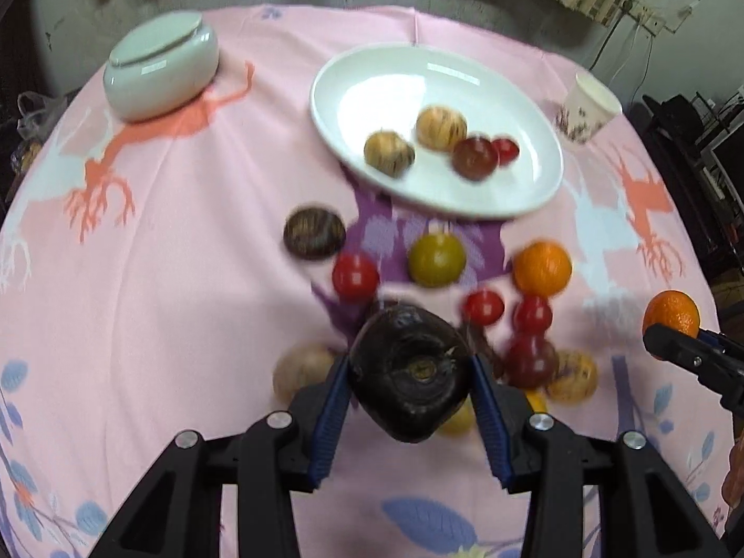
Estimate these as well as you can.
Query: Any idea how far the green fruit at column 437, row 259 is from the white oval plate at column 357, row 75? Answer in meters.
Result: approximately 0.228 m
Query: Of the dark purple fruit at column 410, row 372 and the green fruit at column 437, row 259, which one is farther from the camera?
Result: the green fruit
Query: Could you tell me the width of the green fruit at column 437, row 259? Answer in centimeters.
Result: approximately 3.9 cm
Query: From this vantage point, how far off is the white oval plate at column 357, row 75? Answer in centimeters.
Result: approximately 28.9 cm
